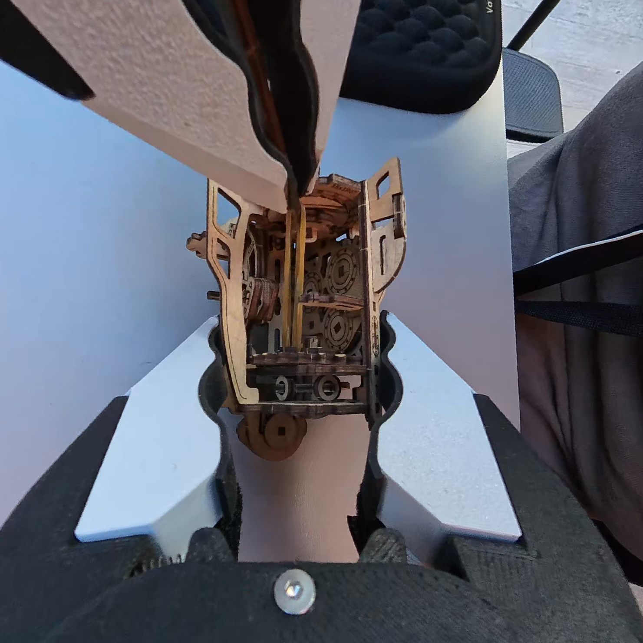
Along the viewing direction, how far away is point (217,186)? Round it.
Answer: 11 centimeters.
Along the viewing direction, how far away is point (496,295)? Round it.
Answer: 22 centimeters.
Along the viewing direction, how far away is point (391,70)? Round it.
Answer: 20 centimeters.
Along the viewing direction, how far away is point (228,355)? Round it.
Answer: 11 centimeters.
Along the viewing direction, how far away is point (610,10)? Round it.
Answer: 147 centimeters.
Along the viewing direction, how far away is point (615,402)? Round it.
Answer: 21 centimeters.
